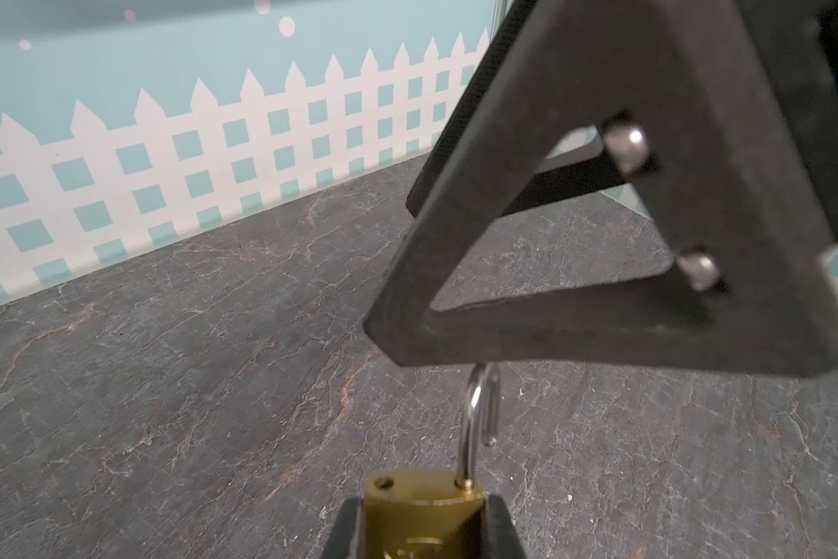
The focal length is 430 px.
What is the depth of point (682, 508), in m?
0.350
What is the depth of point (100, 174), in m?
0.490
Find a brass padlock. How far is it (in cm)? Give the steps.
Pixel: (424, 504)
Opposite edges: (369, 479), (484, 492)
Size in pixels = sqrt((484 - 369)**2 + (492 - 479)**2) = 116 px
Actual size ~ 2.4 cm
Distance = focal length * actual size / size in pixels = 430 * 2.4 / 116 = 8.9 cm
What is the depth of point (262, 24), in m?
0.523
